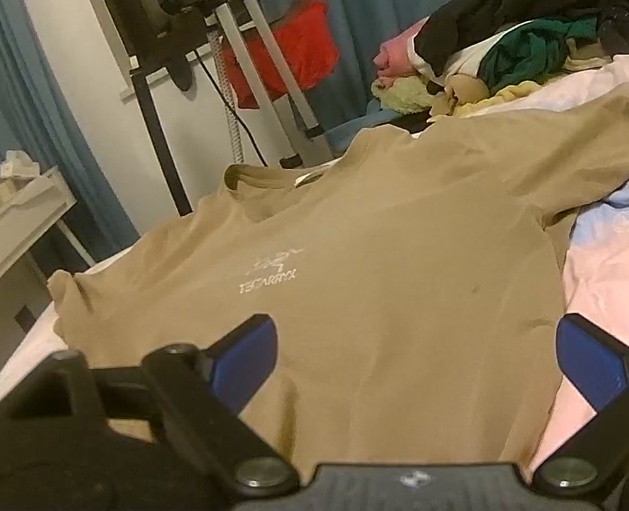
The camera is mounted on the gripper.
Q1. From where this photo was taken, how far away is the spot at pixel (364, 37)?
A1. 59.0 inches

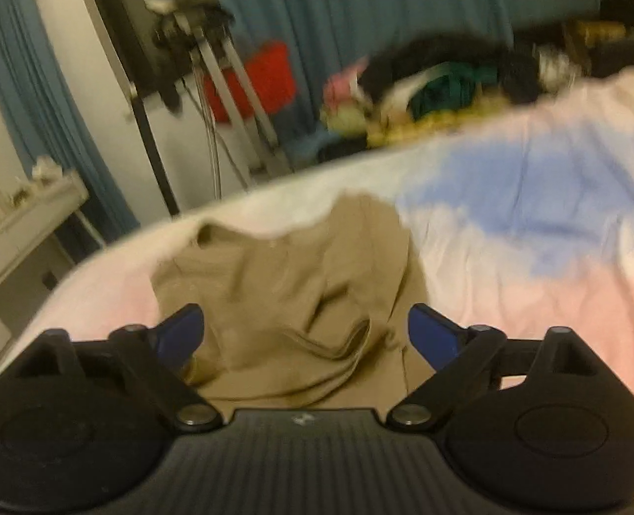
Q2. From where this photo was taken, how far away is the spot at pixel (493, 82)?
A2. 37.1 inches

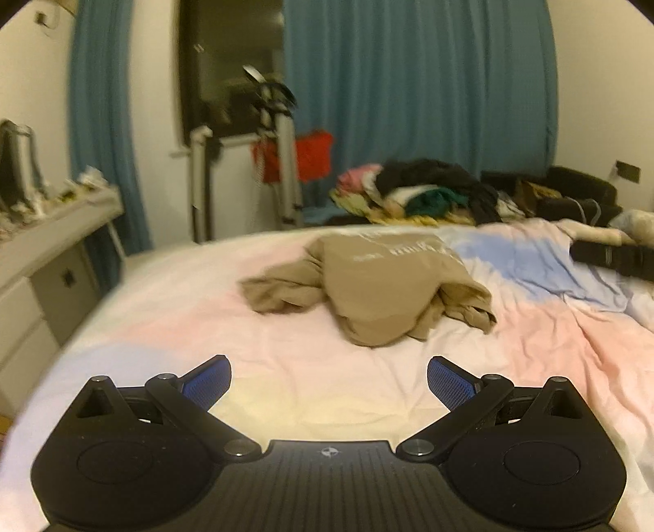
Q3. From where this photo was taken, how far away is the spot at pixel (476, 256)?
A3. 20.9 inches

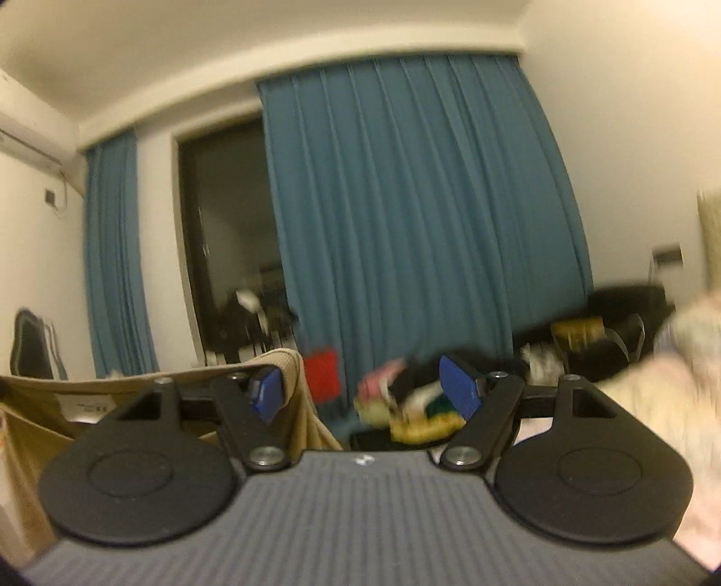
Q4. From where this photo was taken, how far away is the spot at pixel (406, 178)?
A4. 67.8 inches

